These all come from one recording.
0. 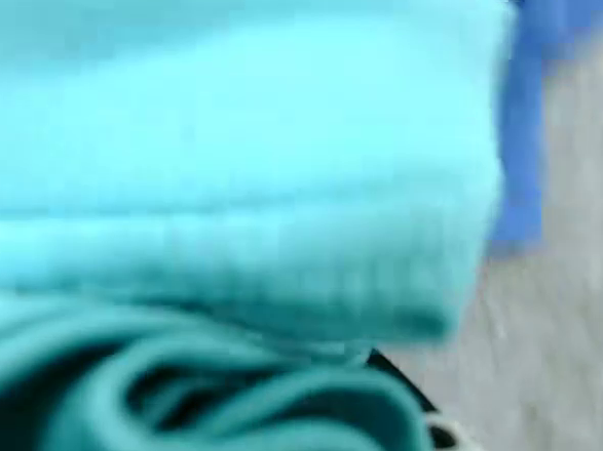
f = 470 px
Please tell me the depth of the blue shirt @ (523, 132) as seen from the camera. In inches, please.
Close to 5.8 in.
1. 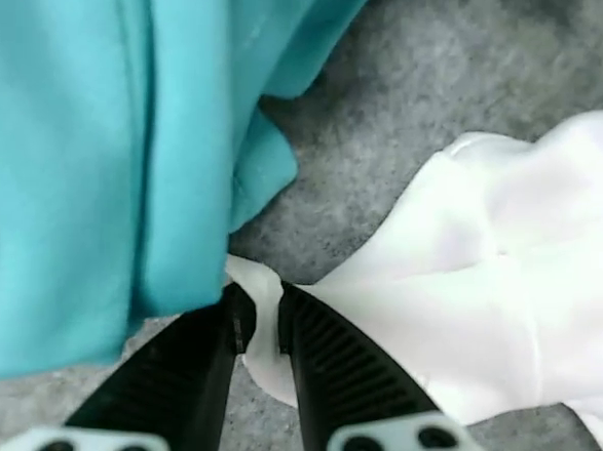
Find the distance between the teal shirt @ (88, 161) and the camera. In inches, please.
I'd estimate 3.3 in.
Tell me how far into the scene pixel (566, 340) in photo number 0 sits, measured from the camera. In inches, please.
Around 5.7 in.
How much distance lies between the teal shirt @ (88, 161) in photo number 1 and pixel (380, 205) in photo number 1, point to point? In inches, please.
I'd say 3.4 in.
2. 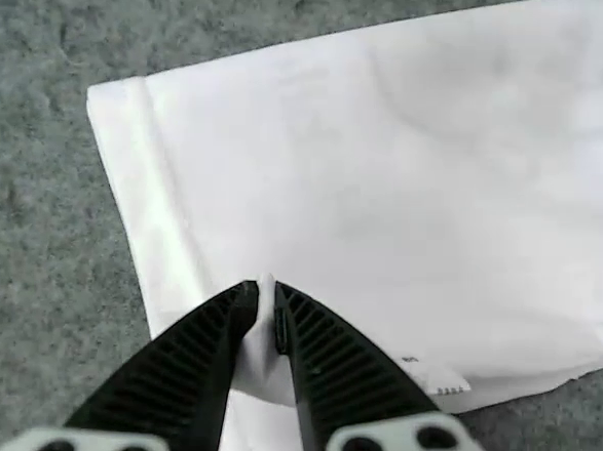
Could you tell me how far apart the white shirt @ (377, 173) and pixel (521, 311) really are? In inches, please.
Roughly 2.8 in in a straight line.
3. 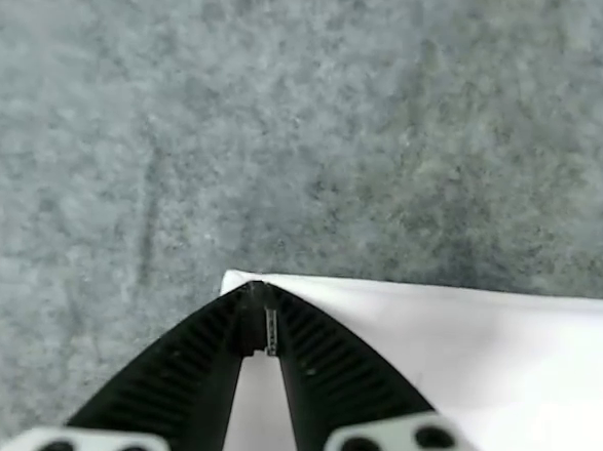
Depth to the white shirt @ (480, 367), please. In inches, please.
Approximately 5.2 in.
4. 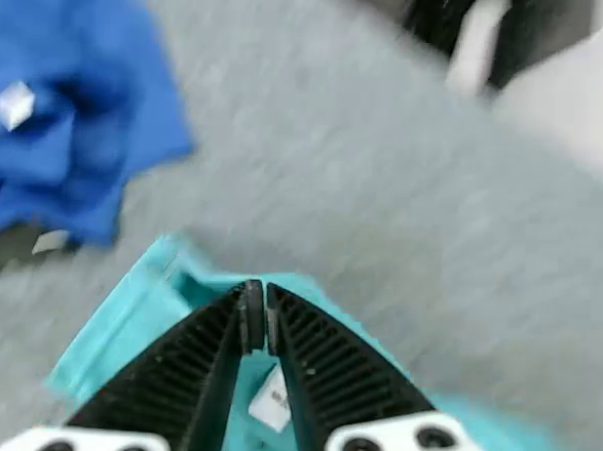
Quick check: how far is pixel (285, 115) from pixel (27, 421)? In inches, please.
Close to 10.5 in.
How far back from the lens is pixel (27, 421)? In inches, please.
Close to 10.8 in.
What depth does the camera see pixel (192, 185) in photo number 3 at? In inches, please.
I'd say 4.5 in.
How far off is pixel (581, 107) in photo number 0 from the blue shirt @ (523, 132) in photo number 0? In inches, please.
About 0.8 in, straight-line.
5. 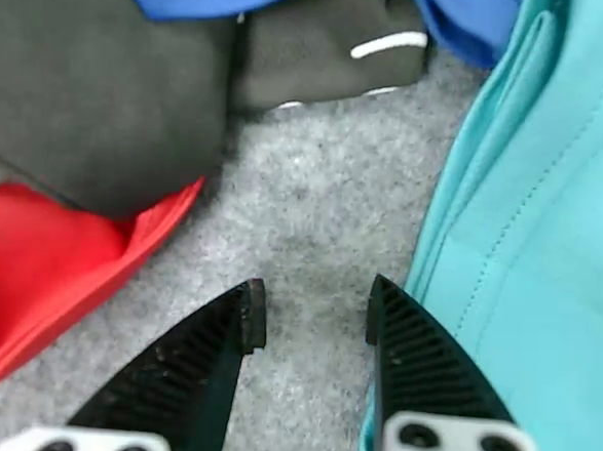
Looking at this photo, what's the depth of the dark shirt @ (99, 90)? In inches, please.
The camera is 3.2 in from the dark shirt @ (99, 90).
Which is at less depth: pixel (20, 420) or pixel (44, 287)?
Pixel (44, 287).
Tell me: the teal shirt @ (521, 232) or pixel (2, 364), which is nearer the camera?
That would be pixel (2, 364).
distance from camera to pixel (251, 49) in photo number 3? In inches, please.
Looks like 4.2 in.
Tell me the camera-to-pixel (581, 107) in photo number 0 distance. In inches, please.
5.8 in.
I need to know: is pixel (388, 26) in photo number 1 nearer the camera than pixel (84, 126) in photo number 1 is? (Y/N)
N
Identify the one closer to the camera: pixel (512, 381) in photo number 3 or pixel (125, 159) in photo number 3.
Pixel (125, 159) in photo number 3, by the look of it.
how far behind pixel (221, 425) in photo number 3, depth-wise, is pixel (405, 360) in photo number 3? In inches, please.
Roughly 1.2 in farther from the camera.
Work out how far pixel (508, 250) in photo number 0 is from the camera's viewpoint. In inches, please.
5.5 in from the camera.
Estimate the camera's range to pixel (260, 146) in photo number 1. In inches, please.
Roughly 4.8 in from the viewpoint.
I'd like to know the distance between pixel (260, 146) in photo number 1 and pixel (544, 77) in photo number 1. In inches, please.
Straight line: 3.4 in.
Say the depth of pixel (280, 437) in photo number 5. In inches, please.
5.6 in from the camera.
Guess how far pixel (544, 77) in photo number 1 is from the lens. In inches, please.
Pixel (544, 77) in photo number 1 sits about 5.4 in away.
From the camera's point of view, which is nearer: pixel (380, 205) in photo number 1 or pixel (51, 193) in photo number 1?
I'd say pixel (51, 193) in photo number 1.
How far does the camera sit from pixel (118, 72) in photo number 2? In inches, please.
About 6.9 in from the camera.
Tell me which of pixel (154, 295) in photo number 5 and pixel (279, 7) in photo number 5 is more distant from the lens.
Pixel (154, 295) in photo number 5 is the more distant one.
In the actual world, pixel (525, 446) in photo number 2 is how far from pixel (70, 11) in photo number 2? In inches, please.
They're about 9.2 in apart.
